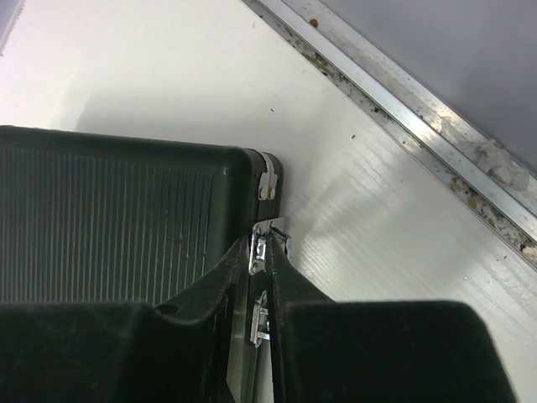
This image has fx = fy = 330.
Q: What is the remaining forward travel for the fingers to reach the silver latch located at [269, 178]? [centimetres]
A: 4.6 cm
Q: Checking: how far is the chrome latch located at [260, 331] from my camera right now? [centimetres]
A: 18.9 cm
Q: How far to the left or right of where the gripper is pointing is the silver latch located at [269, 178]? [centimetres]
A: right 0.6 cm
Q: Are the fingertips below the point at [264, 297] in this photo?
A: no
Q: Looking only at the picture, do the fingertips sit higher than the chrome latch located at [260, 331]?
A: yes
